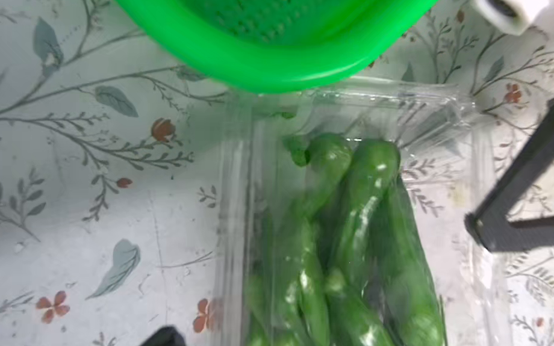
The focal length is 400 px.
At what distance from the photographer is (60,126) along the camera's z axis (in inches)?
9.13

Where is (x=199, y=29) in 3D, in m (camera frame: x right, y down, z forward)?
(-0.026, -0.048, 0.149)

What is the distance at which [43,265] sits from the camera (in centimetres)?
22.7

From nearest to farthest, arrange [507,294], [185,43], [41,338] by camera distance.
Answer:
1. [185,43]
2. [41,338]
3. [507,294]

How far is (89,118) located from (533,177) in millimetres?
220

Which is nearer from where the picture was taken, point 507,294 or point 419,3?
point 419,3

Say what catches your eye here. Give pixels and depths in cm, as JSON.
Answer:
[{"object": "container", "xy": [469, 286], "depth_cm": 25.5}]

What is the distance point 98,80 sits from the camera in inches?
9.26

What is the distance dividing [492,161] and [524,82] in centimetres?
6.9

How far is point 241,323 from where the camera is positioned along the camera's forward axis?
9.25 inches

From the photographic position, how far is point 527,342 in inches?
10.13

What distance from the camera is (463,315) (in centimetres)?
25.2

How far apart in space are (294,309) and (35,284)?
0.12m

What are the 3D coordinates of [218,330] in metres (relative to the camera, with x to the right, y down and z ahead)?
(-0.026, 0.074, 0.234)

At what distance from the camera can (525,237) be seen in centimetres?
16.6

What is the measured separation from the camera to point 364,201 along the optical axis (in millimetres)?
194

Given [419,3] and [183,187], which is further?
[183,187]

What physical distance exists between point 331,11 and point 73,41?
0.464ft
